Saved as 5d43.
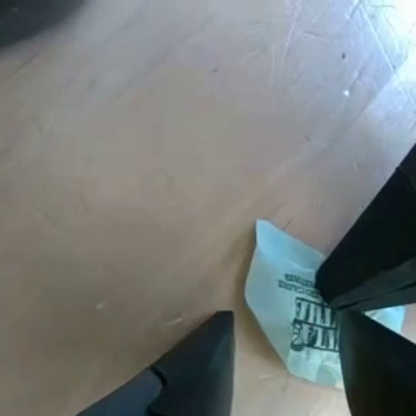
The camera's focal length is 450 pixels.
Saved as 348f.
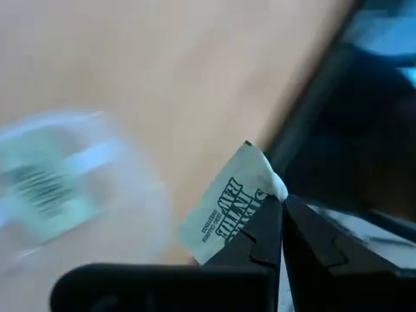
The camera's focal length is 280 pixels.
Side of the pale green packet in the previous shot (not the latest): right.
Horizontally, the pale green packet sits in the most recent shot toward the left.
